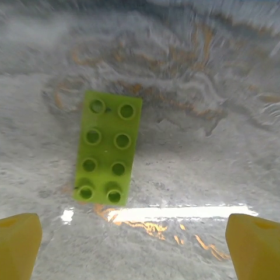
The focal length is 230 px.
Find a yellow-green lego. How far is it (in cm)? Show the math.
Position in the image: (106, 147)
Opposite edges: (98, 202), (114, 94)
Apparent span = √((114 − 98)² + (202 − 94)²) = 109 px
Actual span ≈ 6.1 cm
Distance = focal length × actual span / apparent span = 230 × 6.1 / 109 = 12.9 cm
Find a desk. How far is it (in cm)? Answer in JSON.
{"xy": [243, 169], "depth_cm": 14.3}
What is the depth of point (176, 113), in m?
0.135
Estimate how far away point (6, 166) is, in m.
0.137
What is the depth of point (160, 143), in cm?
13.8
